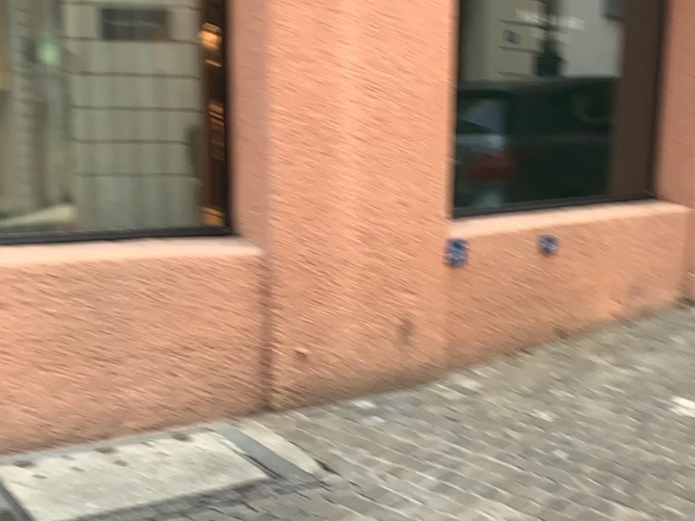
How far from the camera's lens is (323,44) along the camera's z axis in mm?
3788

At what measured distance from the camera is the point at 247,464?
3381mm

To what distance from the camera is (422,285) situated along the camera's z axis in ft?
13.9

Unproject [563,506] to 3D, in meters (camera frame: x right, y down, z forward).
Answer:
(0.71, 0.81, 3.21)

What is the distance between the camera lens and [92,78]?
391 cm

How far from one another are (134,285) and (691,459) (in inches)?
84.9

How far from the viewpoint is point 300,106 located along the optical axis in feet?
12.5

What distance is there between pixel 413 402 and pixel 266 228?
932 mm

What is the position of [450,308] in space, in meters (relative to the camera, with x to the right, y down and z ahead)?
(0.46, 0.21, 4.39)

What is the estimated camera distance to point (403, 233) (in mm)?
4120

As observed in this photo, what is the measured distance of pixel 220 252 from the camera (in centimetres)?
379

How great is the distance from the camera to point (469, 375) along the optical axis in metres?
4.52

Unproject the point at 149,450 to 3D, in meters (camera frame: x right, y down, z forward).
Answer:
(-0.68, 0.66, 3.49)

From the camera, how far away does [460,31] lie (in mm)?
4739
